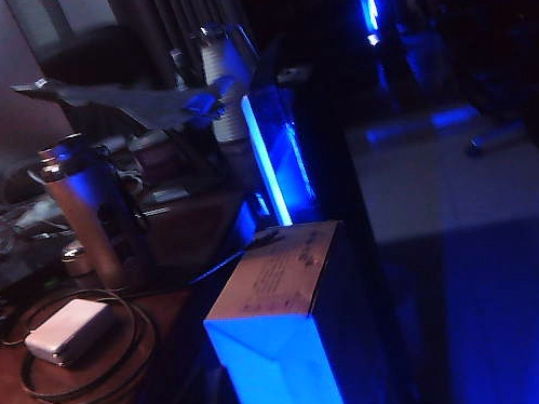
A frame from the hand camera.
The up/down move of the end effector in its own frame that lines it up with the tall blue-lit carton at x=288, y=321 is 0.258 meters down.
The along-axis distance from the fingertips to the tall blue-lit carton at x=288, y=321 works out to 0.254 meters.
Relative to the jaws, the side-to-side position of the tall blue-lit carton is 0.032 meters right.
